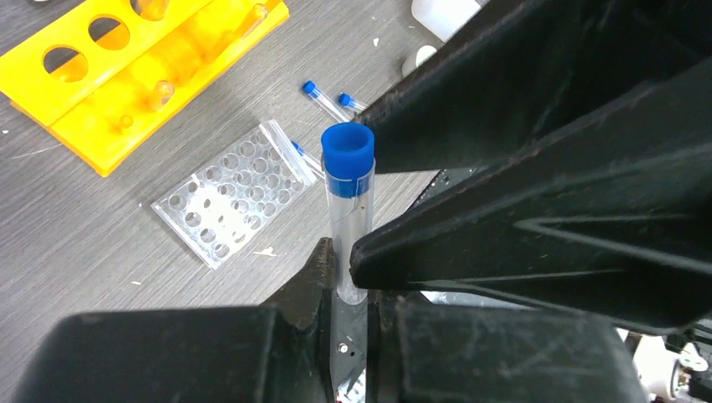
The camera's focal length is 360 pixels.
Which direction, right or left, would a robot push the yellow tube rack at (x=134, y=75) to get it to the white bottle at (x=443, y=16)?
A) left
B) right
B
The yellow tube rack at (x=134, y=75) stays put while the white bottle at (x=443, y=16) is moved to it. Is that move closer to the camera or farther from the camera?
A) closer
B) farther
A
